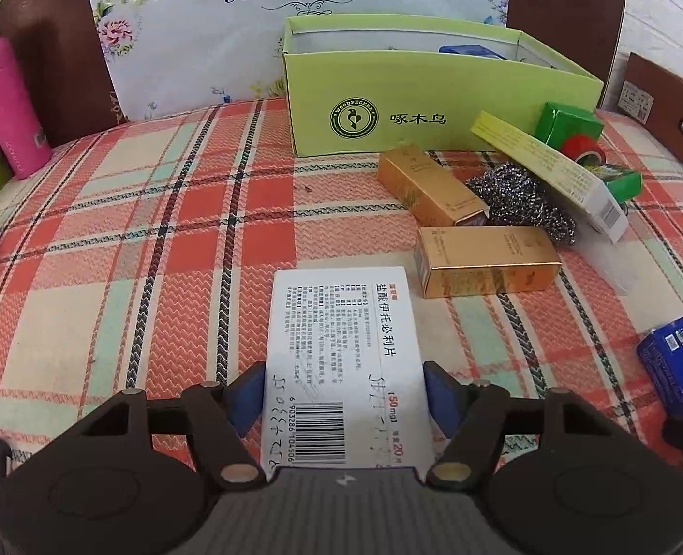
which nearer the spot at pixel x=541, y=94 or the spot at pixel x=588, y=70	the spot at pixel x=541, y=94
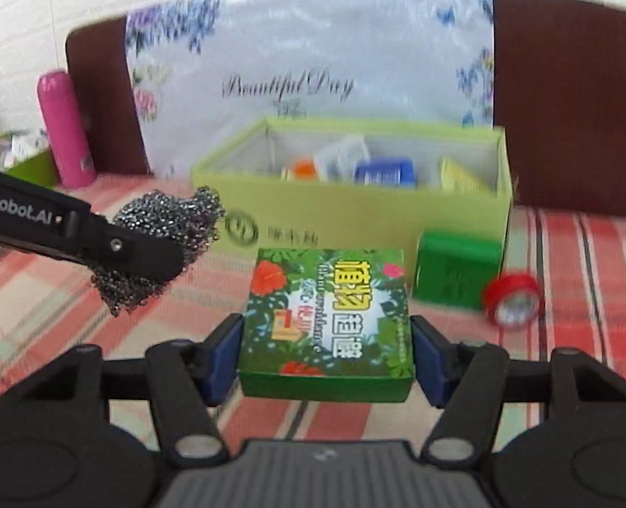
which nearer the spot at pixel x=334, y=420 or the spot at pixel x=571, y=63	the spot at pixel x=334, y=420
